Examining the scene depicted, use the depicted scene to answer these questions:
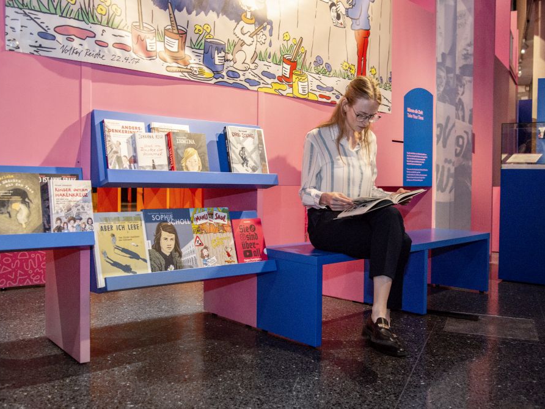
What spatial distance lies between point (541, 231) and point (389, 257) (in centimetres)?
238

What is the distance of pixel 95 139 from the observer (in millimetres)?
2113

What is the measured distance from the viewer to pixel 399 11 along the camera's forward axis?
373 centimetres

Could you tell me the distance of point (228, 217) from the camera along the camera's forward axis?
2449mm

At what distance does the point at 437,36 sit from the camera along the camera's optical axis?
4133mm

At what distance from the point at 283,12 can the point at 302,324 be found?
1.78 m

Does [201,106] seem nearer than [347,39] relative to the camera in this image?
Yes

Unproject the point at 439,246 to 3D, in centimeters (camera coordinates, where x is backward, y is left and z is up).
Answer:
(-302, -101, -25)

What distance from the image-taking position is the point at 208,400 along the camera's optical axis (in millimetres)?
1674

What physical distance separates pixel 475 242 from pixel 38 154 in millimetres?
3035

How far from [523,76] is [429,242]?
915 cm

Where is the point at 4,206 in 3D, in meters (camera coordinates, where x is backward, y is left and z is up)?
(-1.77, 0.96, -0.01)

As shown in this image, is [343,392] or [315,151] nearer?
[343,392]

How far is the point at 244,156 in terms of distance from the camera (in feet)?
8.00

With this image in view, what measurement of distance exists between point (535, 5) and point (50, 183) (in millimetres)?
11643

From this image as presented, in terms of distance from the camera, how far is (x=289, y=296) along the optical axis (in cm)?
235

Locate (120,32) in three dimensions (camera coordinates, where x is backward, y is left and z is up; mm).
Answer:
(-2229, 683, 769)

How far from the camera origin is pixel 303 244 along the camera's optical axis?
2750 millimetres

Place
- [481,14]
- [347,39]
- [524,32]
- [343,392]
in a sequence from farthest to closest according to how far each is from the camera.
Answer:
[524,32], [481,14], [347,39], [343,392]

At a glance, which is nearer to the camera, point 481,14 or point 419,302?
point 419,302

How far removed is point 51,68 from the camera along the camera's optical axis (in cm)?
208

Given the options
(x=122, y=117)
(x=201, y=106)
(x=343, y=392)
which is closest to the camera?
(x=343, y=392)

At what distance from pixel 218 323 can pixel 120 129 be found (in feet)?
3.85
